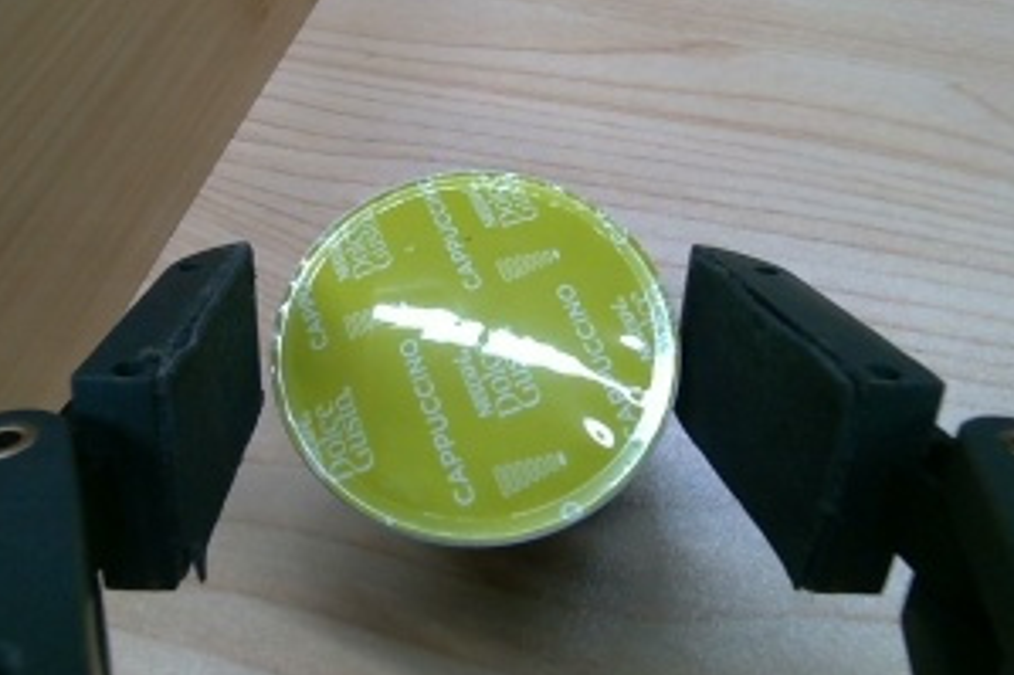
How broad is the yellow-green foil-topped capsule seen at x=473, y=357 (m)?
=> About 0.048 m.
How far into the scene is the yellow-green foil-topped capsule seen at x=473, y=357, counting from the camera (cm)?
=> About 9.5 cm.
